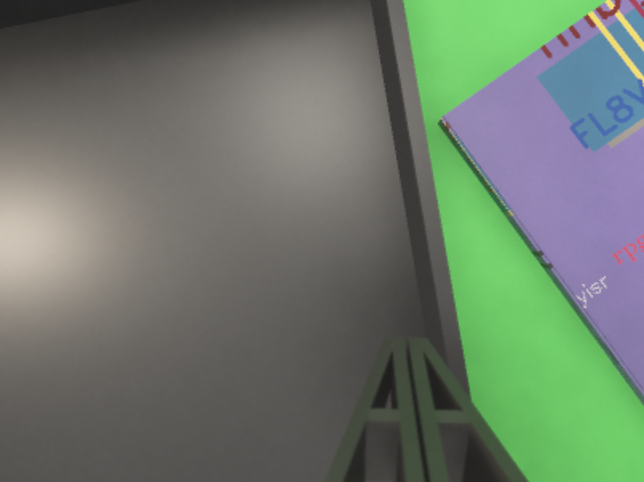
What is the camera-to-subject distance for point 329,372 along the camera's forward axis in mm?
184

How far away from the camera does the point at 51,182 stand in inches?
7.72

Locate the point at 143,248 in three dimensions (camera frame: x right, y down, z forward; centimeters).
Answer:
(-6.7, 0.2, 19.2)

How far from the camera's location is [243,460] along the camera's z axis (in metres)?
0.188

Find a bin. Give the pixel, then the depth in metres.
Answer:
(119,217), 0.193 metres

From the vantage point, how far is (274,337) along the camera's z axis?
18.6 centimetres

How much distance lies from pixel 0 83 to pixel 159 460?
158 mm

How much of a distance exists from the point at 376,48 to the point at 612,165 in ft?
0.304

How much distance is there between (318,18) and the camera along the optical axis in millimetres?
183

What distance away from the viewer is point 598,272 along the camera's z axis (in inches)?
6.53

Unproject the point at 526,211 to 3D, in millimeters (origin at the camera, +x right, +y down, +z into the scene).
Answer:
(71, -10, 168)

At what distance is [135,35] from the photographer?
0.629 feet

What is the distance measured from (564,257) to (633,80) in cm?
6.5

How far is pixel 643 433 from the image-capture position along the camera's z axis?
0.174 meters

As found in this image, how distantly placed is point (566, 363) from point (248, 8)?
0.576 feet
